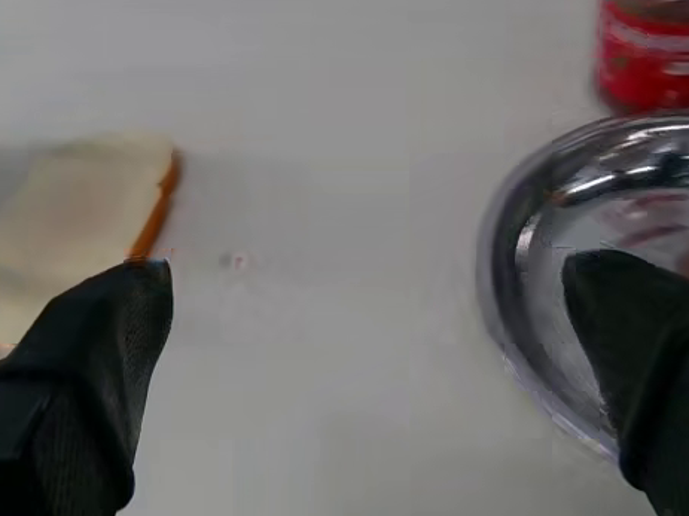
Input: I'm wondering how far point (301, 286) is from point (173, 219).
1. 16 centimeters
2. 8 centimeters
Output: 2.
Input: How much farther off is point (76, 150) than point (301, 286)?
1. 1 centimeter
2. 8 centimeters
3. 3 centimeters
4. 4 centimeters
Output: 2.
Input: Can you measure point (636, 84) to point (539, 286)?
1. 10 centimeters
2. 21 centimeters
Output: 1.
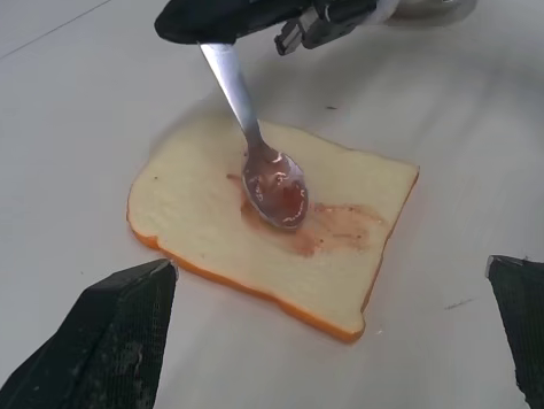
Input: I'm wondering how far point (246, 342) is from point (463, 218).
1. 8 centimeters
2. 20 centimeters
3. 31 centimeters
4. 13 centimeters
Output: 4.
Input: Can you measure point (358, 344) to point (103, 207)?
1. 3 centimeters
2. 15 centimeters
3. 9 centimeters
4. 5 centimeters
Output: 2.
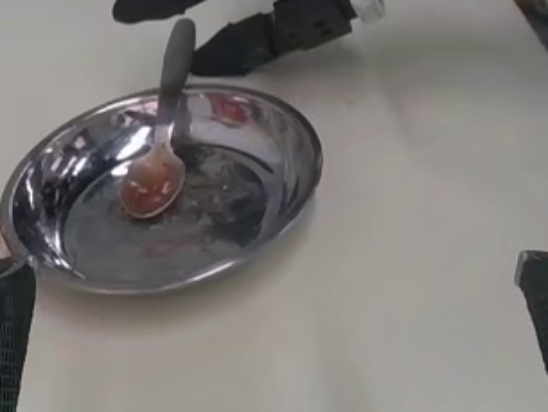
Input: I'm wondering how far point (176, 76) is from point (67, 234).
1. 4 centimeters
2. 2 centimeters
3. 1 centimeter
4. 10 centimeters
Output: 4.
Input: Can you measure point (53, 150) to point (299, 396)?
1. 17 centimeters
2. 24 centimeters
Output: 1.
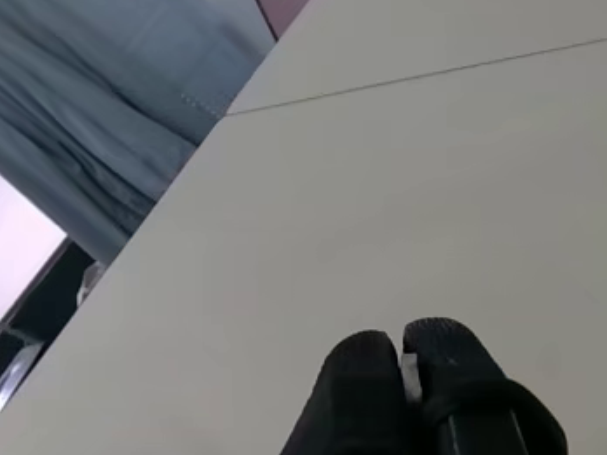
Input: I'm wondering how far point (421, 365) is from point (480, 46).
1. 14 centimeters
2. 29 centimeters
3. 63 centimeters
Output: 2.
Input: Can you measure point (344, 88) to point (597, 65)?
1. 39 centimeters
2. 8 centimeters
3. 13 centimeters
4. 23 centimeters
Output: 4.
